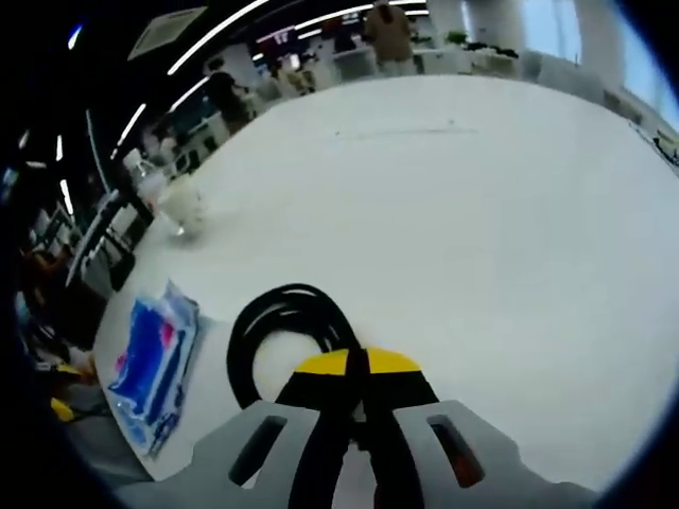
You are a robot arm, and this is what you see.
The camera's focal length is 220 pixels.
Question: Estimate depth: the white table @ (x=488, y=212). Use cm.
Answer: 16.9 cm or so.

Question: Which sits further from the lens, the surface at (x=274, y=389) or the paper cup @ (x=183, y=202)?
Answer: I think the paper cup @ (x=183, y=202).

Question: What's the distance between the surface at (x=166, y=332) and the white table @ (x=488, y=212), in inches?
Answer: Looks like 13.0 in.

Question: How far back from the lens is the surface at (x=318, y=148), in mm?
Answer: About 339 mm from the camera.

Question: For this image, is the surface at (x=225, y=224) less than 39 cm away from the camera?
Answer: yes

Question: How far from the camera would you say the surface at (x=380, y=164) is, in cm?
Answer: 25.8 cm or so.

